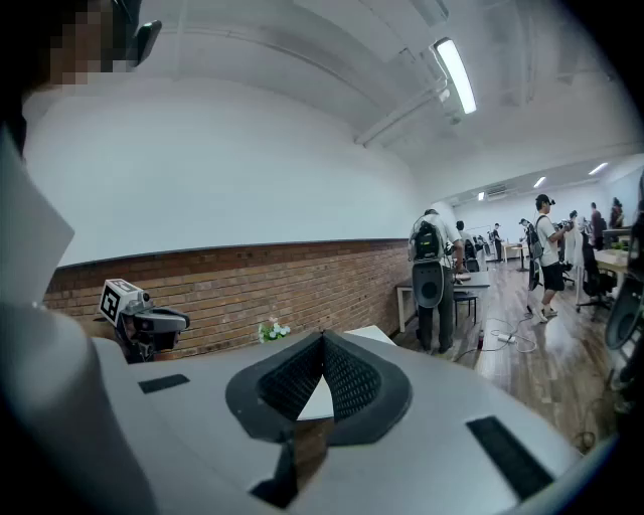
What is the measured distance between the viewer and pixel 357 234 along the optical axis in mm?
1542

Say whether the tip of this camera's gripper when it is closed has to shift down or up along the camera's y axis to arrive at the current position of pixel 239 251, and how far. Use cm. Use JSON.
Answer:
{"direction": "up", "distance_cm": 9.7}

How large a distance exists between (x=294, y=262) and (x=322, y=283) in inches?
13.17

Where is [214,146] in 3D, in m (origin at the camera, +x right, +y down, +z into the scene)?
(-0.778, -0.803, 0.810)

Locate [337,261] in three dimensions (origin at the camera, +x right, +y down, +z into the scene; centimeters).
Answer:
(14.3, 2.9, 152.4)

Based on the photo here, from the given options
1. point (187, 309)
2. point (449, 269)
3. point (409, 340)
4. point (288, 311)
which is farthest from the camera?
point (409, 340)

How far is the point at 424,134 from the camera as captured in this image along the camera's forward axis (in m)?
2.05

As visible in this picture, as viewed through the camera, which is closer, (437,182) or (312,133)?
(312,133)

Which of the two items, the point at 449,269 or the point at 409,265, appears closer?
the point at 449,269

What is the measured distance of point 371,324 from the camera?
1734 mm

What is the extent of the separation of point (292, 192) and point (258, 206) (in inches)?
12.29

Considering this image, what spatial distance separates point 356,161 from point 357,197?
56.1cm

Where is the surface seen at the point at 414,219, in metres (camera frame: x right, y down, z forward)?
(1.675, -0.709, 2.536)

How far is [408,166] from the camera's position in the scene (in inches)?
113.86

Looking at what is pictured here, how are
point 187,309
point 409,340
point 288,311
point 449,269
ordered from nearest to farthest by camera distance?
point 187,309
point 288,311
point 449,269
point 409,340

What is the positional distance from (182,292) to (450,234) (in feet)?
7.63

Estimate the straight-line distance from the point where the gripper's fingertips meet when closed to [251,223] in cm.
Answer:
99.8

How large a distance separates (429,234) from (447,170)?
2227 mm

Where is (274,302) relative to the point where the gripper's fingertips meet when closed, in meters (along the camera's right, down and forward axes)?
(-0.367, 0.284, 1.002)

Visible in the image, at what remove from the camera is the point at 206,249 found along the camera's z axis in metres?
0.88

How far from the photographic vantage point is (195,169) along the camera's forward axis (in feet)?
2.43

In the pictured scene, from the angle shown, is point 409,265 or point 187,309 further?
point 409,265

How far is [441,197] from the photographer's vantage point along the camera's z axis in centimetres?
254.3

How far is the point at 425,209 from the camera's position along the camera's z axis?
286.2cm

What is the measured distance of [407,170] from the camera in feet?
9.19

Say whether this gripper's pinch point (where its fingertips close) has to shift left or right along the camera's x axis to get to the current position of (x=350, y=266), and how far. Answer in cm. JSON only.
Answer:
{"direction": "right", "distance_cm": 30.1}

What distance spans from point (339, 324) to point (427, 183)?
329.6cm
